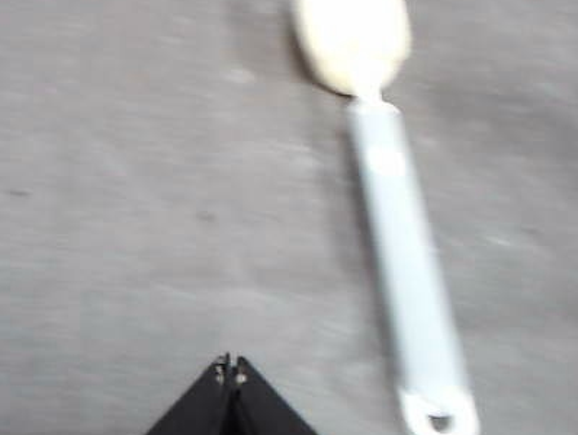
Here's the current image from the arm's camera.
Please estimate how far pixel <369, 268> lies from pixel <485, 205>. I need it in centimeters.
7.9
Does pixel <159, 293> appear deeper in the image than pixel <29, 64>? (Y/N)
N
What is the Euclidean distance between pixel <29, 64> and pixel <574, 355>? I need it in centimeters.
26.3
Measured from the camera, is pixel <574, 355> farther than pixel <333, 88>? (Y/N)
N
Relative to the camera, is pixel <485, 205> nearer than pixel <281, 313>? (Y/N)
N
